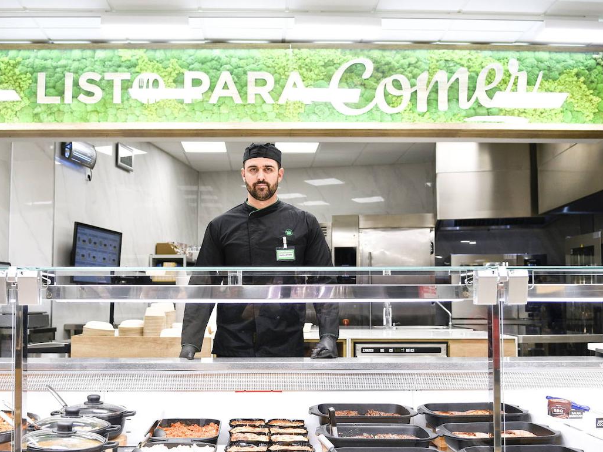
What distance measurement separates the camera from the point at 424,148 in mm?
7673

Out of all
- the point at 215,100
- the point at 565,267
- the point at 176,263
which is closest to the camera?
the point at 565,267

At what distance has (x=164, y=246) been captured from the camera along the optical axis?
7.14m

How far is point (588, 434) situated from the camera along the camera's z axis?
1.64 metres

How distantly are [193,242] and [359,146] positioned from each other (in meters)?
2.82

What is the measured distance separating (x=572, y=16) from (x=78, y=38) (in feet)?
11.2

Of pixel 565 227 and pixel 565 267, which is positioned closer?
pixel 565 267

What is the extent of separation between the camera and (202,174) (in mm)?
8868

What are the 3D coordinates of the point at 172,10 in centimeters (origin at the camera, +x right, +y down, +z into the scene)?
(-85, -141, 391)

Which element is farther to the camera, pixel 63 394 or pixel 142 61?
pixel 142 61

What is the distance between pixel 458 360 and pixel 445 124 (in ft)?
7.83

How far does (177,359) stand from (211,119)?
7.81 feet

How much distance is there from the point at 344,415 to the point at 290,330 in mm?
677

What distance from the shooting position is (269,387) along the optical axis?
6.37ft

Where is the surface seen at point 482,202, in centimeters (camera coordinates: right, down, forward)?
(202, -26, 673)

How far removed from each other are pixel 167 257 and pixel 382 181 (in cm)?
335

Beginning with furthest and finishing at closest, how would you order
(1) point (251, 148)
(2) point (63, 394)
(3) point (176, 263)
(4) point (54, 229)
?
(3) point (176, 263) > (4) point (54, 229) > (1) point (251, 148) > (2) point (63, 394)

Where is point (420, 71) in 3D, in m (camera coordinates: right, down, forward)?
(0.83, -1.08, 4.21)

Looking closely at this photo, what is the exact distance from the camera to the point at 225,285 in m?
1.60

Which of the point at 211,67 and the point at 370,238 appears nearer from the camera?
the point at 211,67

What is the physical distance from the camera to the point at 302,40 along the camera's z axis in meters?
4.27

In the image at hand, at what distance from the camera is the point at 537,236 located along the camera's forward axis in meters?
7.39

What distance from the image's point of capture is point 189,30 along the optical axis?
410 centimetres
